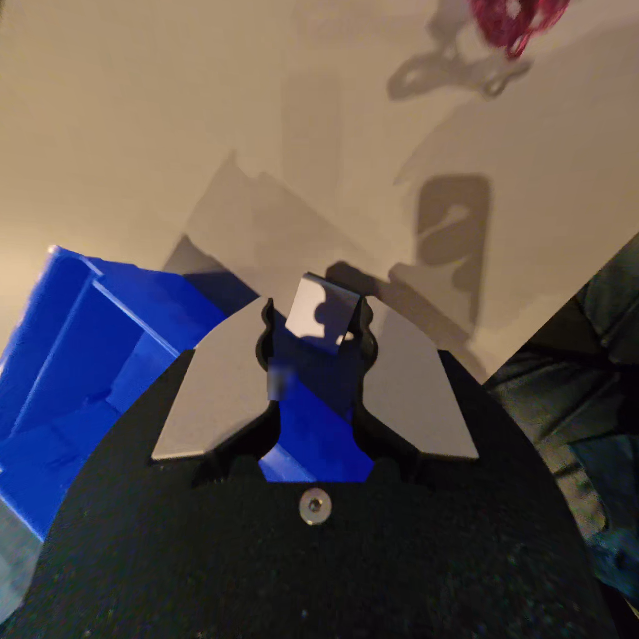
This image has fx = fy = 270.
Query: Give an estimate of the distance between pixel 64,471 and pixel 388,204.
A: 47 inches
B: 8 inches
C: 26 inches
D: 14 inches
Result: D
Query: Identify the one closer to the camera: pixel 64,471 or pixel 417,224.
A: pixel 417,224
B: pixel 64,471
Result: A
Query: Need depth of pixel 388,204 from the camera.
A: 13 inches
B: 8 inches
Result: B
